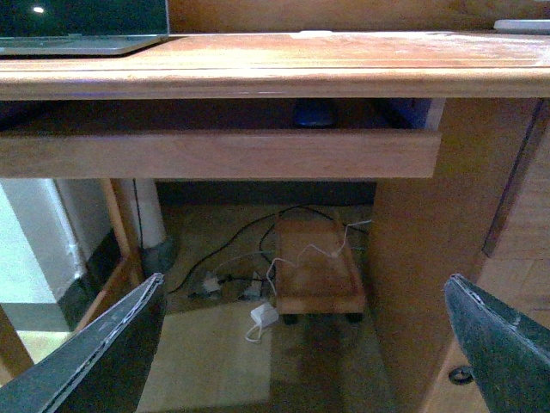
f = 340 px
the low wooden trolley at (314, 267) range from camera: 41 in.
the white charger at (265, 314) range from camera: 39 in.
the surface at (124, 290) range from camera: 42 in.
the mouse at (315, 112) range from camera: 14 in.
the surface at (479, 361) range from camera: 3 in.
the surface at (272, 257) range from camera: 47 in.
